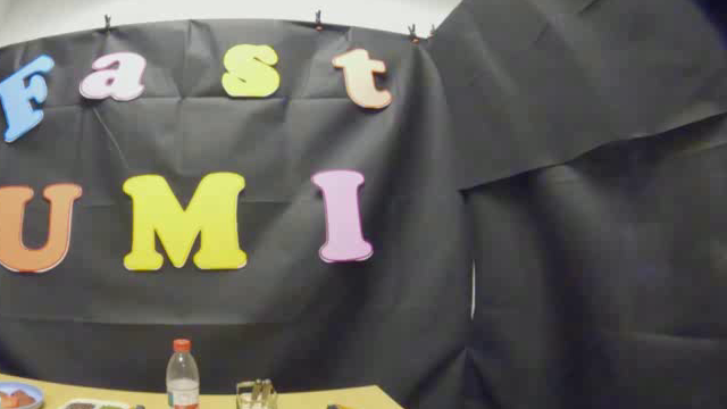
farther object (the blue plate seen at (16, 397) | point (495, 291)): point (495, 291)
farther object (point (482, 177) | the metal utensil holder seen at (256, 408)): point (482, 177)
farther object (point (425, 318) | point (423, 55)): point (423, 55)
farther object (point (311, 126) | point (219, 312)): point (311, 126)
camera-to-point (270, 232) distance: 104.2 centimeters
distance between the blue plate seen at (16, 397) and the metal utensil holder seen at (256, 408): 58.6 centimeters
